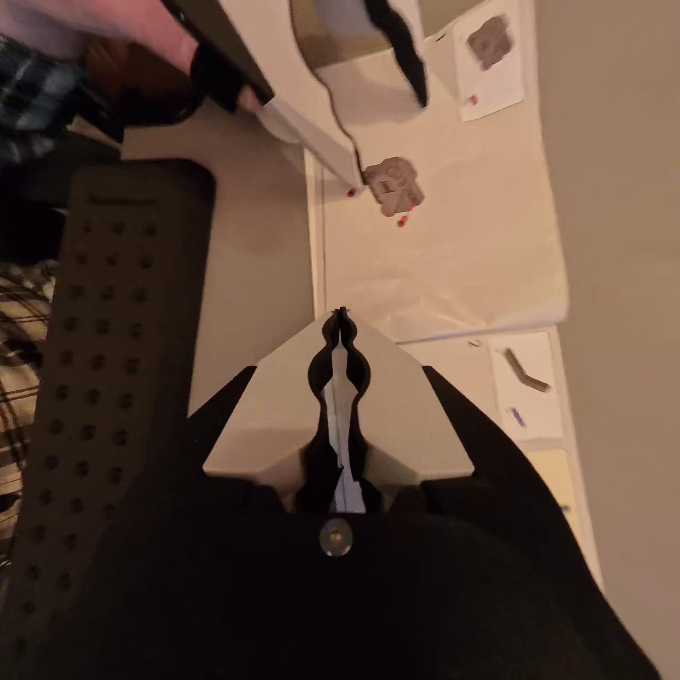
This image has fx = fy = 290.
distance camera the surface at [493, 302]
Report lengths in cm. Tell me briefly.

Looks like 15.5 centimetres.

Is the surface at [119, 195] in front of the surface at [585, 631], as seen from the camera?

no

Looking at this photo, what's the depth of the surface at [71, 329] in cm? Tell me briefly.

I'd estimate 17.3 centimetres.

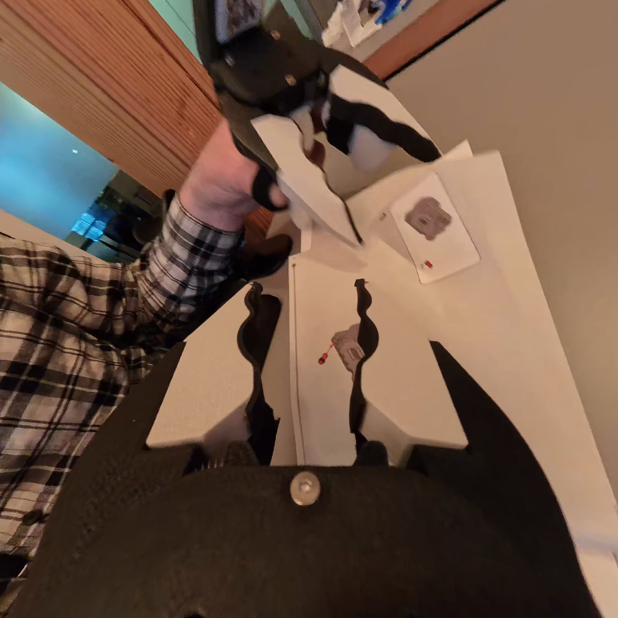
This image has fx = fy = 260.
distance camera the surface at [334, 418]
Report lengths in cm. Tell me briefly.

Looks like 17.2 centimetres.

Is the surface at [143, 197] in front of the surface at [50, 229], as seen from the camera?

no

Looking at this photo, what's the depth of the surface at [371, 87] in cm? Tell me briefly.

I'd estimate 17.9 centimetres.

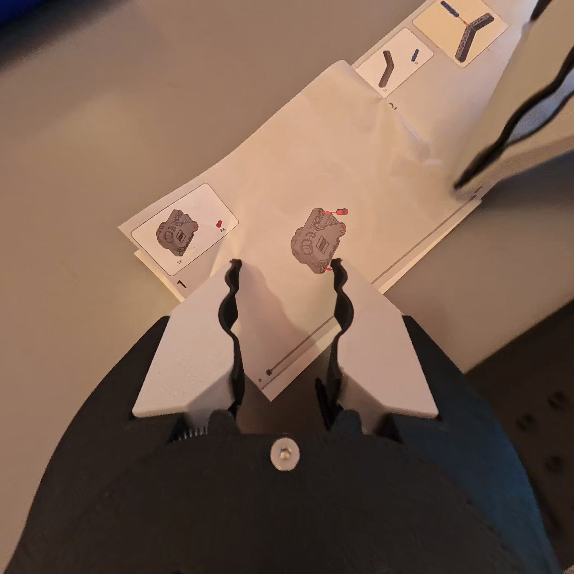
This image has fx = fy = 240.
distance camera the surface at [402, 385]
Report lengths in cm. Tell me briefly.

Looks like 6.6 centimetres.

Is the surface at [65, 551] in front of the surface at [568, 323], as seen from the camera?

yes

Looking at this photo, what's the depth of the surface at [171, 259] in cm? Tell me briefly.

I'd estimate 15.4 centimetres.

